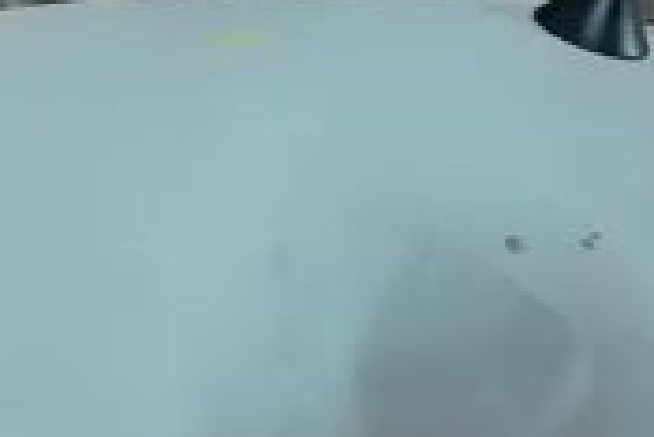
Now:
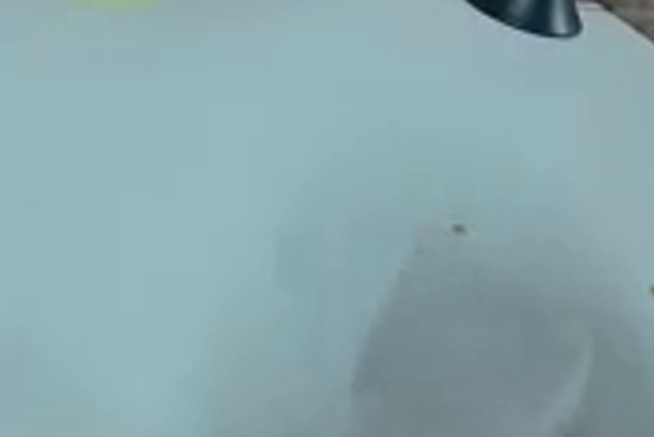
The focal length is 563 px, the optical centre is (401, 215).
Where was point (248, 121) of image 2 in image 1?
[383, 145]
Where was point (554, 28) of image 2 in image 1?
[625, 50]
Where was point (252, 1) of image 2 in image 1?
[353, 35]
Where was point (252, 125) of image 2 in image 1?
[388, 149]
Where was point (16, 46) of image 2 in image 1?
[145, 79]
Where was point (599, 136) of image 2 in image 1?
out of view
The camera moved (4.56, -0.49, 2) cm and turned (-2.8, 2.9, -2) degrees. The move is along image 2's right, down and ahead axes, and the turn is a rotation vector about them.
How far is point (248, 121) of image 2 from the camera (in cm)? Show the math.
Same point in image 1: (383, 145)
Lens distortion: small
Without the rotation = (383, 145) rotated by (2.8, -2.9, 2) degrees = (357, 116)
Disparity in x = 357 − 248 = 109 px
Pixels from centre = 357 − 401 = -44 px
Depth = (focal length × move right − pixels from centre × move ahead) / disparity = (563 × 4.56 − (-44) × 2) / 109 = (2567.28 − (-88)) / 109 = 2655.28 / 109 = 24.4 cm
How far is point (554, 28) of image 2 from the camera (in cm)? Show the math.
Same point in image 1: (625, 50)
Lens distortion: too large to triangulate
Depth ≈ 39.0 cm
